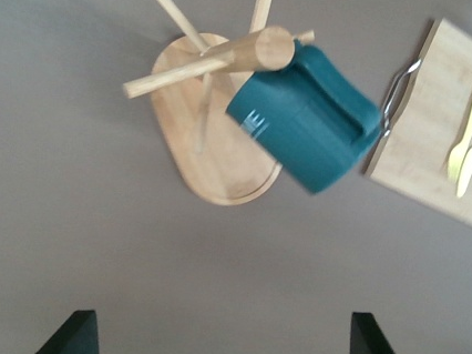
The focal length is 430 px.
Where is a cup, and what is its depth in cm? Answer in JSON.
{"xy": [309, 120], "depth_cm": 29.6}
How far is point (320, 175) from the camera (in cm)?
31.5
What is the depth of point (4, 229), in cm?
49.3
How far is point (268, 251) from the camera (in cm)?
60.0
